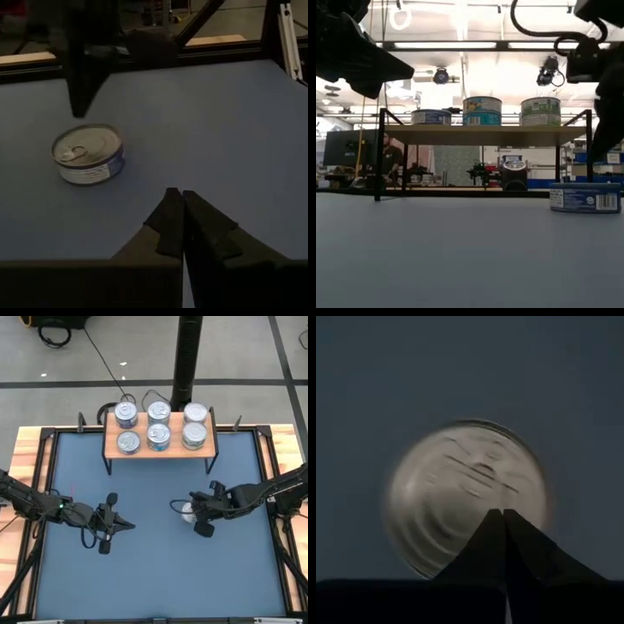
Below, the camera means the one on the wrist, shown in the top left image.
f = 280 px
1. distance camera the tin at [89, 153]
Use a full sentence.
Relative to the camera, the tin at [89, 153] sits at a depth of 32.1 centimeters.
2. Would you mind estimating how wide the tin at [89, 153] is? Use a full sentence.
Edge to edge, the tin at [89, 153] spans 7.7 centimeters.
